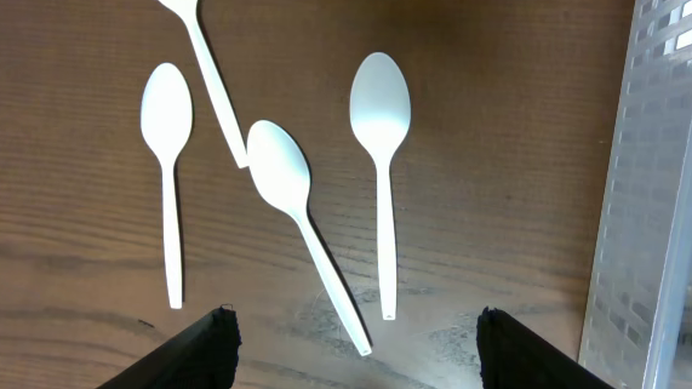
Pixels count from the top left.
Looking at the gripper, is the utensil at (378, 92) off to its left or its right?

right

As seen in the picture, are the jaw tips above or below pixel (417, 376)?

above

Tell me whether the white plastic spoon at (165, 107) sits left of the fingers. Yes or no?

yes

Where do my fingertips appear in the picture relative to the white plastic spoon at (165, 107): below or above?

below

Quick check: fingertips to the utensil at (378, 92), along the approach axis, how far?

around 6.9 in

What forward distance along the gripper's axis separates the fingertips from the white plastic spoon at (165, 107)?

around 7.5 in

